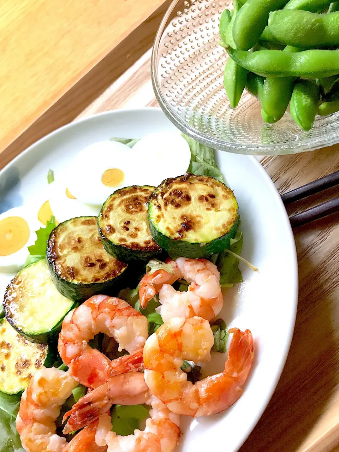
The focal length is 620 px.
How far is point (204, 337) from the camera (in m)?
0.281
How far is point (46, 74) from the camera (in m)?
0.411
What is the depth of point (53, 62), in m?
0.413
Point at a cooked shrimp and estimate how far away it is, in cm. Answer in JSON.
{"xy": [195, 350], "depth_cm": 28.0}
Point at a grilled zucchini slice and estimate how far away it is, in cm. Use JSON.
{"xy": [192, 215], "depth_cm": 30.8}
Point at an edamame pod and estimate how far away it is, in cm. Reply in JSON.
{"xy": [277, 93], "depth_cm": 28.0}
